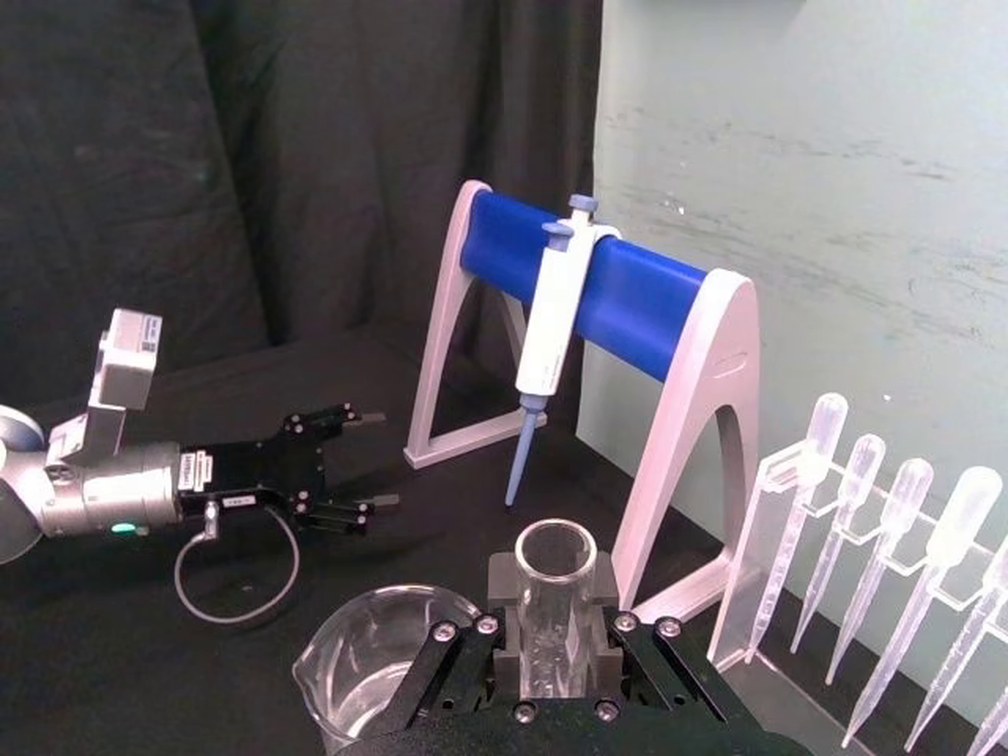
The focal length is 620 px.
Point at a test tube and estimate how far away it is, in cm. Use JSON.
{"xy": [555, 550], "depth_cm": 14.8}
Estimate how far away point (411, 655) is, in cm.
36.5
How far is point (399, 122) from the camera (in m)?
0.80
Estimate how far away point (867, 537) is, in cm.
30.0
